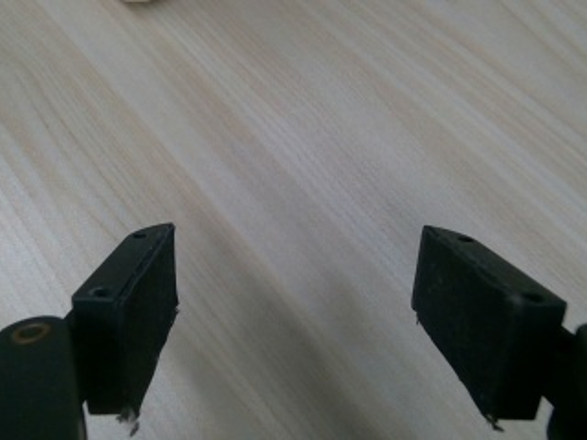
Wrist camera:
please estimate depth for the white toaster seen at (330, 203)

There isn't a white toaster in this view.

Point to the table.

(309, 138)

